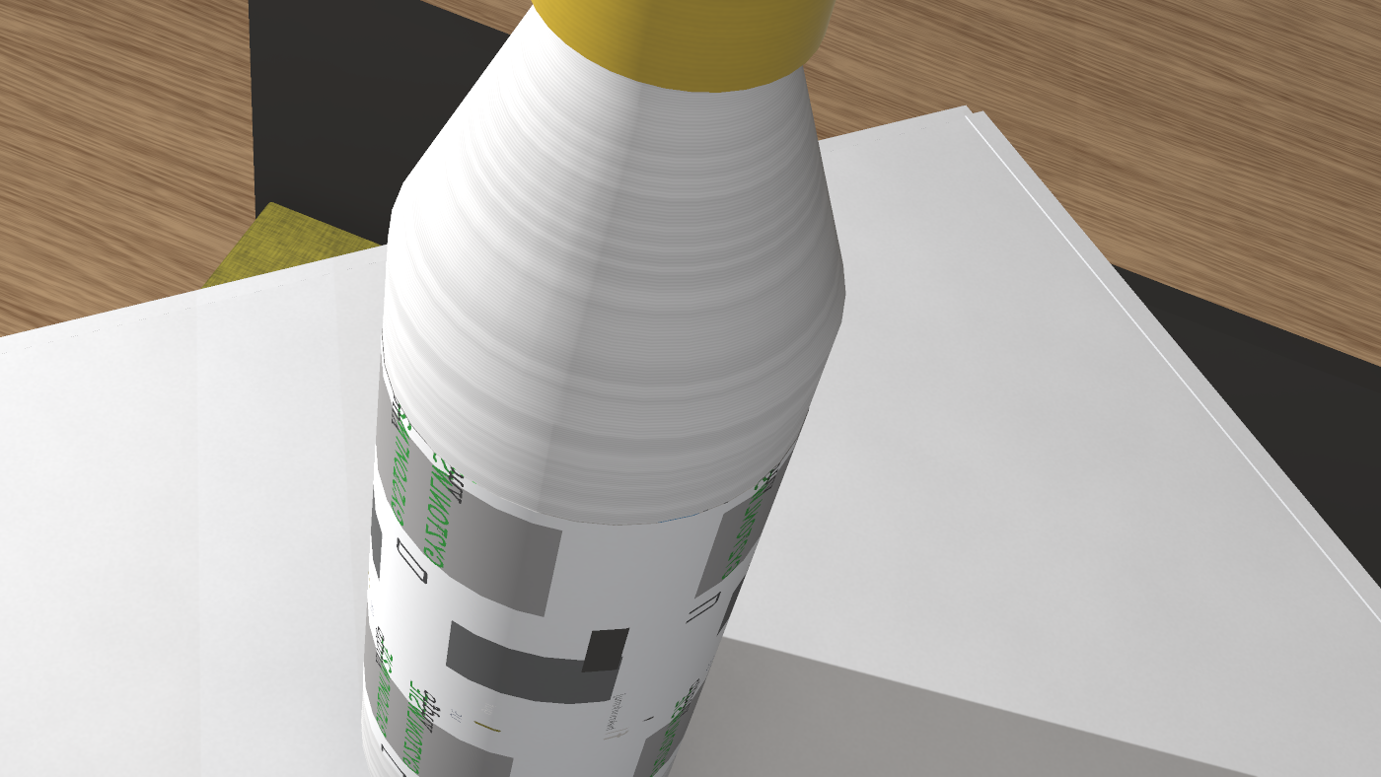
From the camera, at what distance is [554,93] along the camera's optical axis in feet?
0.522

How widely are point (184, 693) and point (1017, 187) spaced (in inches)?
8.64

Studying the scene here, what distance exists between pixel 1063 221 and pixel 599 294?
0.238 m

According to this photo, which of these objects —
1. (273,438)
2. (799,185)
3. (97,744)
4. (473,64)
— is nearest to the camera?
(799,185)

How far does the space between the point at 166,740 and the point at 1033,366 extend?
0.189 metres

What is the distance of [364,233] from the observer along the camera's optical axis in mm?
1054

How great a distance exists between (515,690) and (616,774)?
3.2 centimetres

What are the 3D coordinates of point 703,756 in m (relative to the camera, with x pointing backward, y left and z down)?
(-0.280, -0.002, 0.063)

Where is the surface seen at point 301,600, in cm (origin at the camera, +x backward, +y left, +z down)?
(-28.5, 6.7, 3.7)

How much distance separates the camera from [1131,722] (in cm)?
30.0

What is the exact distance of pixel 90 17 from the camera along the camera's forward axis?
91.90 inches

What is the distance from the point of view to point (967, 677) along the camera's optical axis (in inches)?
11.80

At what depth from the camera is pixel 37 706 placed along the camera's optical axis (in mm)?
265

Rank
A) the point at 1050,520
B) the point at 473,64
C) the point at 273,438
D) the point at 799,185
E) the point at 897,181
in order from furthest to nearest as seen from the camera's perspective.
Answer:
the point at 473,64
the point at 897,181
the point at 1050,520
the point at 273,438
the point at 799,185

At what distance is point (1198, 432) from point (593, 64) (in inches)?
9.00

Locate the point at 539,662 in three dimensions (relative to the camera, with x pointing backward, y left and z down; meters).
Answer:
(-0.210, 0.019, 0.035)

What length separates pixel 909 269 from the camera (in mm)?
363

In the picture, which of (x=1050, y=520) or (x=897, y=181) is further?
(x=897, y=181)

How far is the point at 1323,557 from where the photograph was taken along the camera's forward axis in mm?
333

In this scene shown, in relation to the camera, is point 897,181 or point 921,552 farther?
point 897,181

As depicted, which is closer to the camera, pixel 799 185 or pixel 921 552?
pixel 799 185

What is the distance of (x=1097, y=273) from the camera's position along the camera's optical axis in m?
0.372

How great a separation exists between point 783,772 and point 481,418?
5.00 inches
